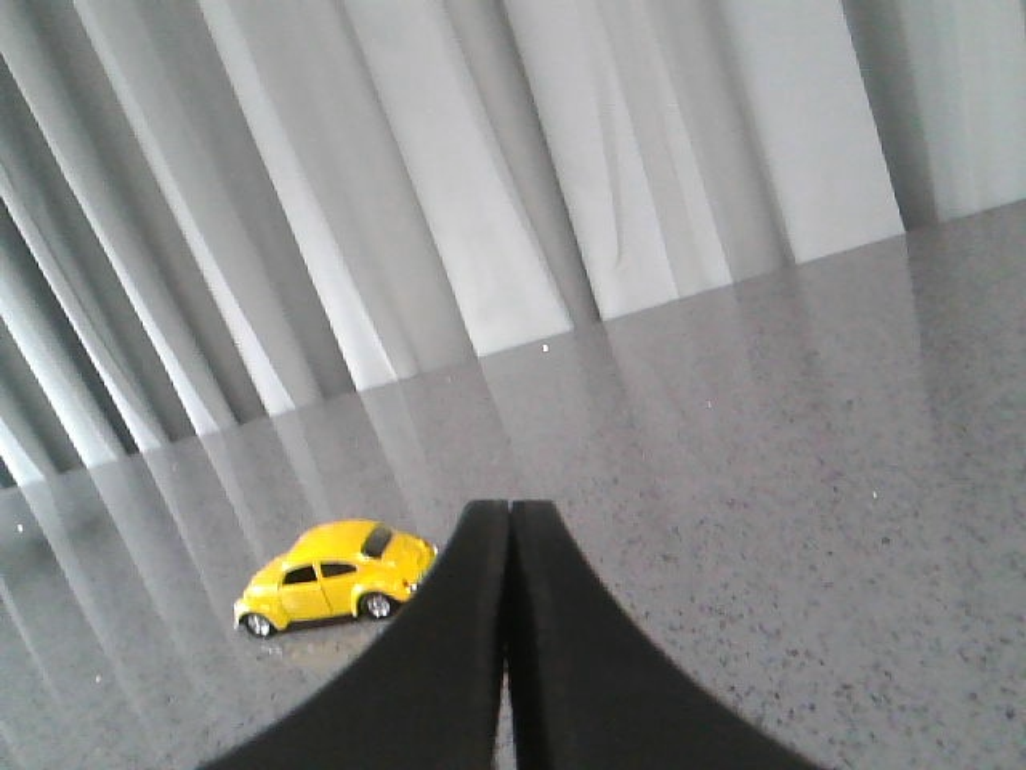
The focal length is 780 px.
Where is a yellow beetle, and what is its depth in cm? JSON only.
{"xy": [358, 568], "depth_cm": 38.0}
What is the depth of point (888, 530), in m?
0.314
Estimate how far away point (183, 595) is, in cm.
47.8
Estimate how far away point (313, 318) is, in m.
0.811
